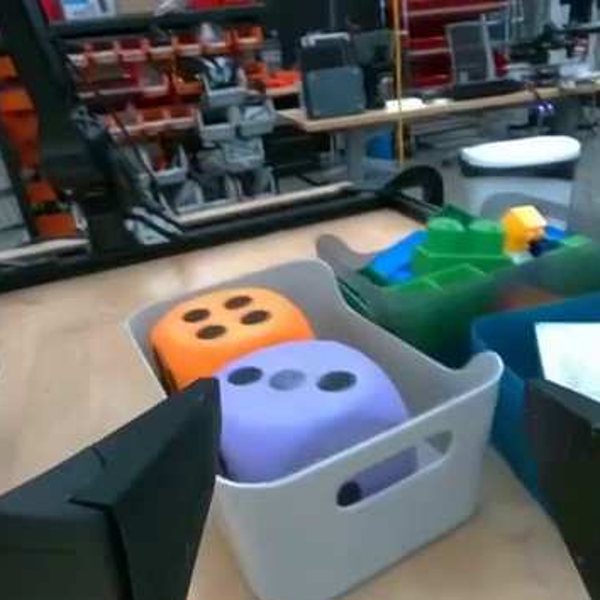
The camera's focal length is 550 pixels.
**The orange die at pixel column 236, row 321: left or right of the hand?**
left

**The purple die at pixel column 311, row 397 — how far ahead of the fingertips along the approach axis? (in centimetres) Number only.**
10.7

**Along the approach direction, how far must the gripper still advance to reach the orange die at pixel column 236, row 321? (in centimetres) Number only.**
18.7

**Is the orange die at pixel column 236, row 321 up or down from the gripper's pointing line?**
down

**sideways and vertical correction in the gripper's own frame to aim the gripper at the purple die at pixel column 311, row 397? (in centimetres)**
left: 1.6, then down: 6.1

